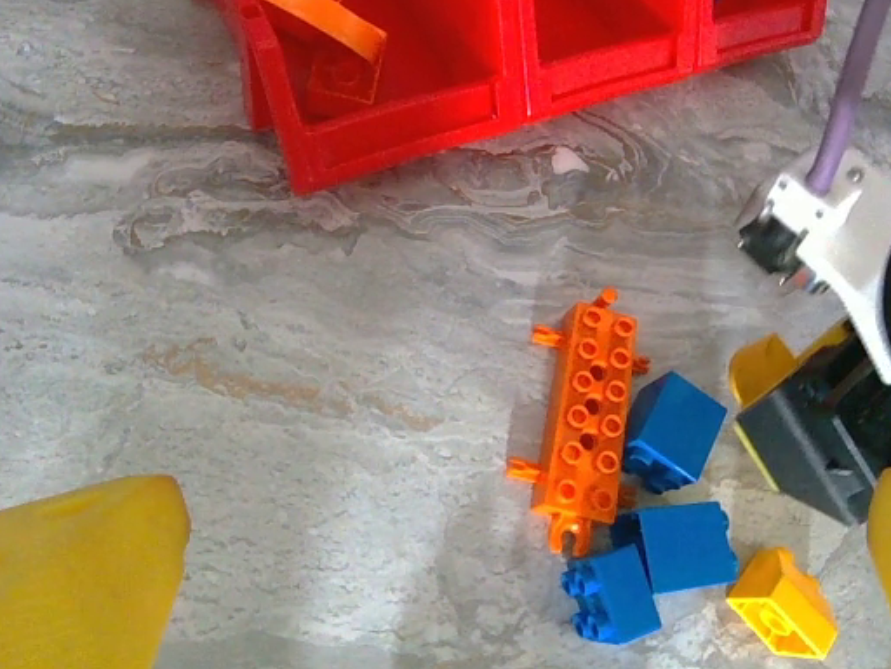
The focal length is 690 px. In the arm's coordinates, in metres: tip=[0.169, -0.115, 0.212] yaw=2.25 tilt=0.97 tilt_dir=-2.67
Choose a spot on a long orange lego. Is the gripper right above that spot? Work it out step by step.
Long orange lego: at (578, 490)
Where the gripper would land: (370, 583)
Offset right in the image: about 0.081 m
Offset up in the image: about 0.036 m
Image right, in the arm's axes = (cos(yaw), sin(yaw)) = (cos(2.25), sin(2.25)) = (-0.628, 0.778)
Image up, in the arm's axes = (-sin(yaw), cos(yaw)) = (-0.778, -0.628)
Move = offset right * image right + offset up * image up = 0.081 * (-0.628, 0.778) + 0.036 * (-0.778, -0.628) = (-0.079, 0.040) m
Target = tip + move = (0.169, -0.115) + (-0.079, 0.040) = (0.090, -0.075) m
Distance to move = sqrt((-0.079)^2 + 0.040^2) = 0.089 m
Lined up (within 0.02 m)? 0.089 >= 0.02, so no
